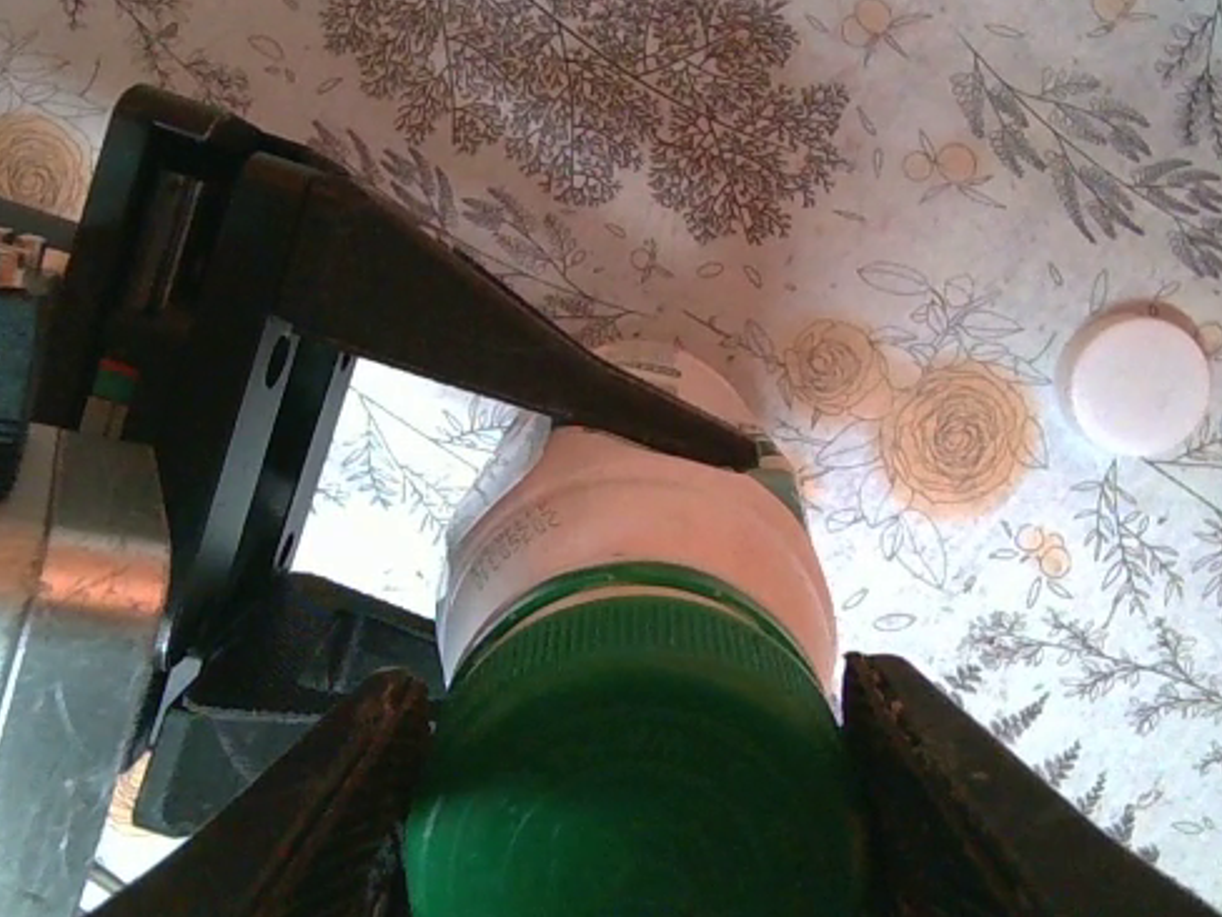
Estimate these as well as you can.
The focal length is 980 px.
What's the depth to the green cap at pixel <634, 790>?
Options: 2 inches | 3 inches
3 inches
Does the loose white cap at pixel <1138, 384> fit in 2.9 inches of space side to side?
Options: No | Yes
Yes
